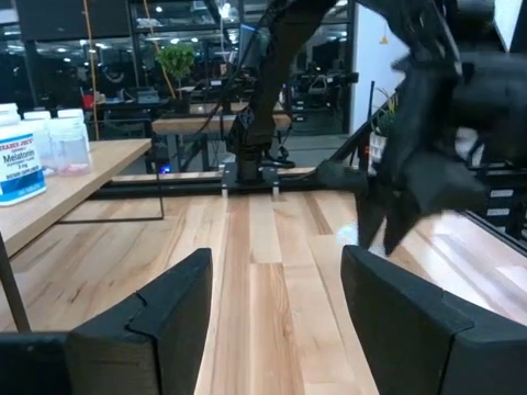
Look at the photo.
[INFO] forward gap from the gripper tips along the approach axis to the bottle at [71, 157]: 29.6 centimeters.
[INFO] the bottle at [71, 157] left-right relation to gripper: Left.
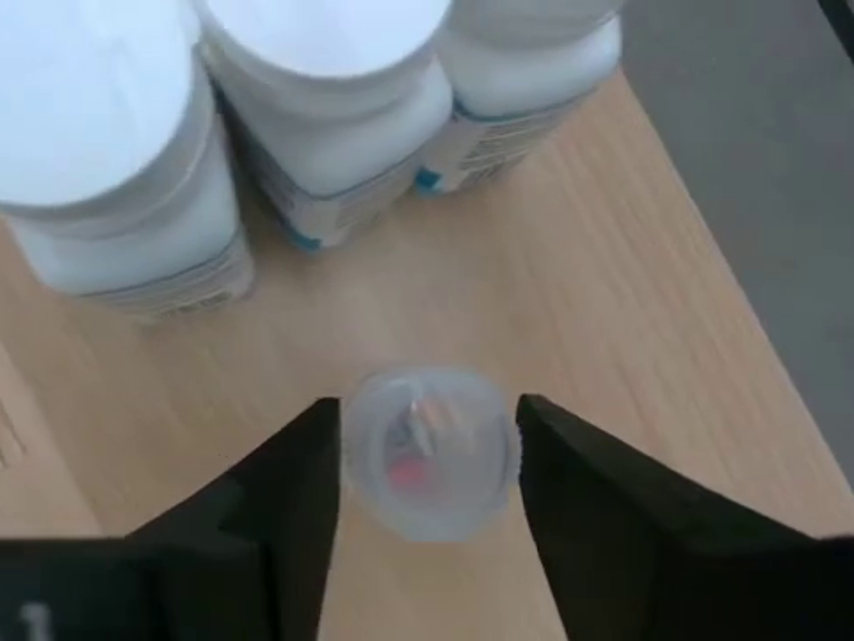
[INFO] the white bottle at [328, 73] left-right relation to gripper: Left.
